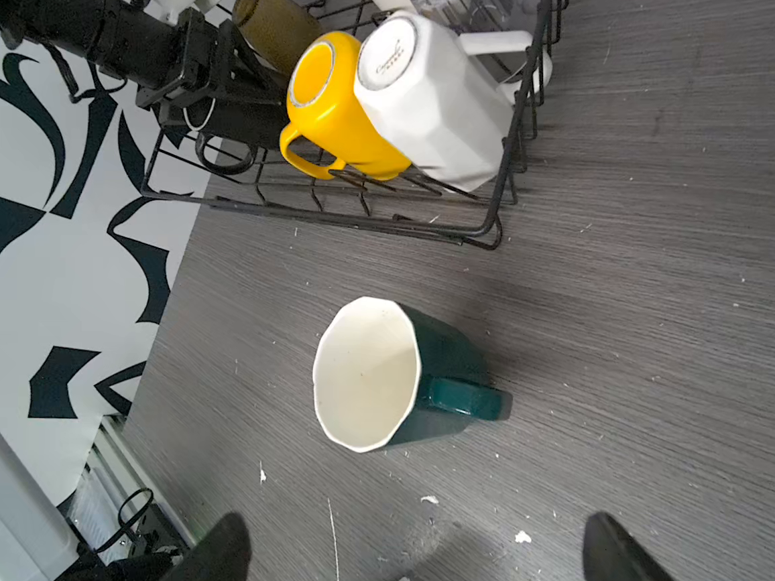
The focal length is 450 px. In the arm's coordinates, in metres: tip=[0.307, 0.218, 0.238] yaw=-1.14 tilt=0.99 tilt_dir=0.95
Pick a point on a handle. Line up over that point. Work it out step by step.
Handle: at (457, 397)
Where the gripper would land: (653, 485)
Error right in the picture ≈ -0.070 m
Error up in the picture ≈ 0.041 m
Picture right, in the arm's axes = (cos(yaw), sin(yaw)) = (cos(-1.14), sin(-1.14)) = (0.418, -0.909)
Picture up, in the arm's axes = (-sin(yaw), cos(yaw)) = (0.909, 0.418)
Move = error right × picture right + error up × picture up = -0.070 × (0.418, -0.909) + 0.041 × (0.909, 0.418) = (0.008, 0.081) m
Target = tip + move = (0.307, 0.218) + (0.008, 0.081) = (0.315, 0.299) m
Length of the move = √(0.008² + 0.081²) = 0.081 m
Lined up before moving (within 0.02 m)? 0.081 ≥ 0.02, so no
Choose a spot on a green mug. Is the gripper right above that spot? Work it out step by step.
Green mug: at (399, 371)
Where the gripper would land: (653, 485)
Error right in the picture ≈ -0.156 m
Error up in the picture ≈ 0.068 m
Picture right, in the arm's axes = (cos(yaw), sin(yaw)) = (cos(-1.14), sin(-1.14)) = (0.418, -0.909)
Picture up, in the arm's axes = (-sin(yaw), cos(yaw)) = (0.909, 0.418)
Move = error right × picture right + error up × picture up = -0.156 × (0.418, -0.909) + 0.068 × (0.909, 0.418) = (-0.003, 0.170) m
Target = tip + move = (0.307, 0.218) + (-0.003, 0.170) = (0.304, 0.388) m
Length of the move = √((-0.003)² + 0.170²) = 0.170 m
Lined up (within 0.02 m)? 0.170 ≥ 0.02, so no
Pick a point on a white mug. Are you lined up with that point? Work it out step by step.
White mug: at (435, 103)
Where the gripper would land: (653, 485)
Error right in the picture ≈ -0.063 m
Error up in the picture ≈ 0.197 m
Picture right, in the arm's axes = (cos(yaw), sin(yaw)) = (cos(-1.14), sin(-1.14)) = (0.418, -0.909)
Picture up, in the arm's axes = (-sin(yaw), cos(yaw)) = (0.909, 0.418)
Move = error right × picture right + error up × picture up = -0.063 × (0.418, -0.909) + 0.197 × (0.909, 0.418) = (0.153, 0.140) m
Target = tip + move = (0.307, 0.218) + (0.153, 0.140) = (0.460, 0.358) m
Length of the move = √(0.153² + 0.140²) = 0.207 m
Lined up (within 0.02 m)? 0.207 ≥ 0.02, so no
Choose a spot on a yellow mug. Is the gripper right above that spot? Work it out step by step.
Yellow mug: at (328, 117)
Where the gripper would land: (653, 485)
Error right in the picture ≈ -0.155 m
Error up in the picture ≈ 0.228 m
Picture right, in the arm's axes = (cos(yaw), sin(yaw)) = (cos(-1.14), sin(-1.14)) = (0.418, -0.909)
Picture up, in the arm's axes = (-sin(yaw), cos(yaw)) = (0.909, 0.418)
Move = error right × picture right + error up × picture up = -0.155 × (0.418, -0.909) + 0.228 × (0.909, 0.418) = (0.142, 0.236) m
Target = tip + move = (0.307, 0.218) + (0.142, 0.236) = (0.449, 0.454) m
Length of the move = √(0.142² + 0.236²) = 0.275 m
Lined up (within 0.02 m)? 0.275 ≥ 0.02, so no
